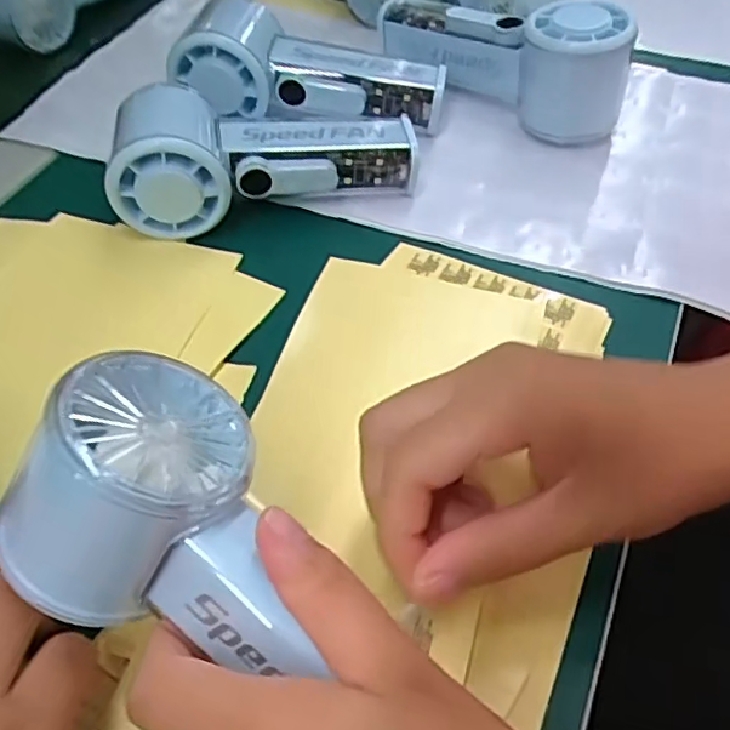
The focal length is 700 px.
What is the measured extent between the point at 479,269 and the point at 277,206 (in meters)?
0.113

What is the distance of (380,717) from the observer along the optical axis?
0.484ft

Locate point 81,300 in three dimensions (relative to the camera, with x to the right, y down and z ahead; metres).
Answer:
(-0.146, -0.034, 0.364)

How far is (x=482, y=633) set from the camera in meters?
0.239

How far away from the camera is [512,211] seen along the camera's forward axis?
36.9 cm

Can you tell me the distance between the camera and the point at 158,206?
34.1 centimetres

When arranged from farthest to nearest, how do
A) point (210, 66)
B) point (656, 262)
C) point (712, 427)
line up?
point (210, 66)
point (656, 262)
point (712, 427)

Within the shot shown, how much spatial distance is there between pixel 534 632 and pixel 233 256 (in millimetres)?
223

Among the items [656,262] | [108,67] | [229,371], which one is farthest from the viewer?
[108,67]

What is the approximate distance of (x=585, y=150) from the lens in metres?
0.395

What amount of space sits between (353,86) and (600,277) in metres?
0.174

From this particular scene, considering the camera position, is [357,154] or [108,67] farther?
[108,67]

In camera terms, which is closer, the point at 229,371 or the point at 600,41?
the point at 229,371

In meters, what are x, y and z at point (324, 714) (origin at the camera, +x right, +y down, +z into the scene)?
(-0.009, 0.074, 0.149)

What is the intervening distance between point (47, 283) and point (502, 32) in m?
0.284

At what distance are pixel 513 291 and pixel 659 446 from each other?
0.144 m

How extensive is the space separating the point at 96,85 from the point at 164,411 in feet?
1.134

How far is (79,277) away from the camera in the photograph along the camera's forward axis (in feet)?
1.199

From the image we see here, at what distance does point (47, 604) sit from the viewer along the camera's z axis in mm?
189

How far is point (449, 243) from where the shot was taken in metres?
0.356

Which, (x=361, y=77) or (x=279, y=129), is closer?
(x=279, y=129)

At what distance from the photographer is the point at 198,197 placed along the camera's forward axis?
0.342 m

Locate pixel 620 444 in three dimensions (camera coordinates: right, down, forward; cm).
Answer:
(7.2, 2.3, 20.0)
